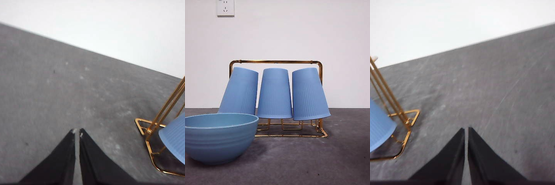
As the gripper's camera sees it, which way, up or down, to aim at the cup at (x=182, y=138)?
Down, toward the cup at (x=182, y=138).
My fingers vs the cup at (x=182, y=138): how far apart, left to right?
0.149 metres right.
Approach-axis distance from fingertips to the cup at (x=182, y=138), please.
Roughly 0.108 metres ahead of the tips.
